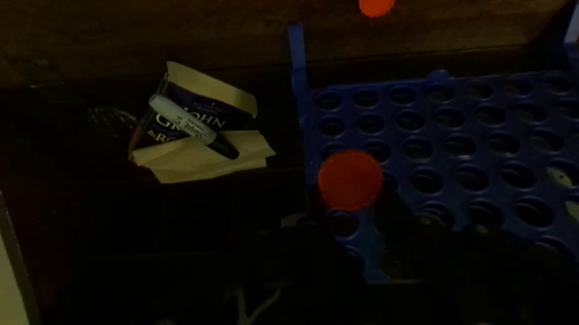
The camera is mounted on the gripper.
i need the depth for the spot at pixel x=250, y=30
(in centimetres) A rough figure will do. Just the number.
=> 33
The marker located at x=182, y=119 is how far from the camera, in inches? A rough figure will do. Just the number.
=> 15
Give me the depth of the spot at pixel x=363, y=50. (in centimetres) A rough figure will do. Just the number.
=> 35
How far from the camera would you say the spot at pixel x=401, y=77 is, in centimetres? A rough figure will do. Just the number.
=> 38
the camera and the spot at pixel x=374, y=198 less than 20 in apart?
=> yes
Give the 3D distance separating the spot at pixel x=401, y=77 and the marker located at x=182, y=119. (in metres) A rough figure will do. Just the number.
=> 0.25
